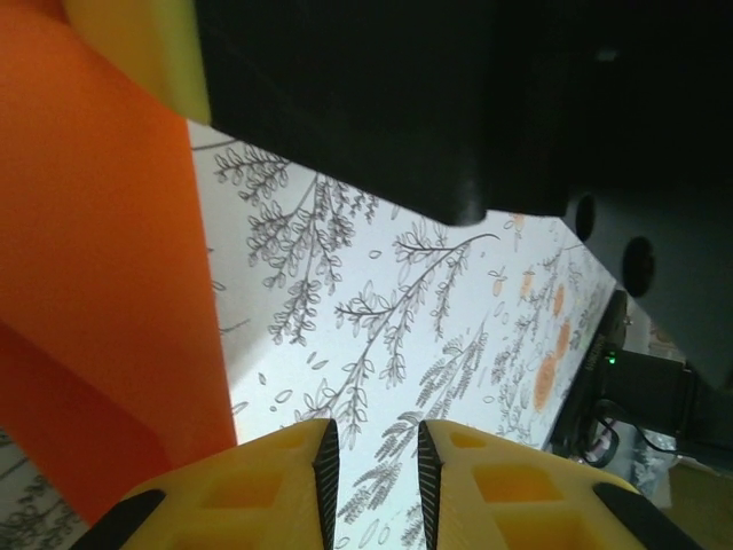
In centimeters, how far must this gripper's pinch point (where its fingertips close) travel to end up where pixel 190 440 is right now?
4.1

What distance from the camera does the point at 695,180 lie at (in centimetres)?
3.8

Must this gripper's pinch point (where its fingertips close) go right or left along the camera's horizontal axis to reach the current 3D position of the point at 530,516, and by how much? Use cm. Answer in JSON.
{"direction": "right", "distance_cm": 1.9}

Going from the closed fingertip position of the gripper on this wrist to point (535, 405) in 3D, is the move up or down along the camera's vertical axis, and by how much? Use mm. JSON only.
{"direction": "down", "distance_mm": 51}

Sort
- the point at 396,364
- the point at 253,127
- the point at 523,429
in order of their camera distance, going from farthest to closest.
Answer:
the point at 523,429
the point at 396,364
the point at 253,127

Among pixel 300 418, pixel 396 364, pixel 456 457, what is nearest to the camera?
pixel 456 457

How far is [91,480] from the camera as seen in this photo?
82mm

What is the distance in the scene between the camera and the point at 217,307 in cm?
9.9

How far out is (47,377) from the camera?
0.075 m

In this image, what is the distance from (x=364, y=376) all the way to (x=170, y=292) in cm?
7.3

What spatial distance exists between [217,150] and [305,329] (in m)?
0.051

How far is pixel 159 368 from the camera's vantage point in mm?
90

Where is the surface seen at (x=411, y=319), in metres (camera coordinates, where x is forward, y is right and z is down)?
(0.161, 0.015, 0.016)

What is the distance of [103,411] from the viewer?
0.270ft

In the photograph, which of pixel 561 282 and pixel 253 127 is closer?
pixel 253 127

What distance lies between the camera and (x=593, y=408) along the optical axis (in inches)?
15.02

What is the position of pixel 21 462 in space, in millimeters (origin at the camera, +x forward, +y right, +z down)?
(74, -58, 31)

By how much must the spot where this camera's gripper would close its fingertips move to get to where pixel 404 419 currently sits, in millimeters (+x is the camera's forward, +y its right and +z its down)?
(73, 11, 19)

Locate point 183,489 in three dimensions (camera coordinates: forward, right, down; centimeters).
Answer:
(6.4, -2.7, 3.1)

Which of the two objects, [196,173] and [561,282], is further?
[561,282]

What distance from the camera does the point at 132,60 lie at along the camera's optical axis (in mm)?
54

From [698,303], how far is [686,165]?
0.48 inches

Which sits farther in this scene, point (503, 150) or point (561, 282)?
point (561, 282)

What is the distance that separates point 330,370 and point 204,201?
0.062 meters

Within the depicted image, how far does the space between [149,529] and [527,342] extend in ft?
0.781

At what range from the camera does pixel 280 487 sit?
0.065m

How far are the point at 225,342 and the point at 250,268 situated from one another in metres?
0.018
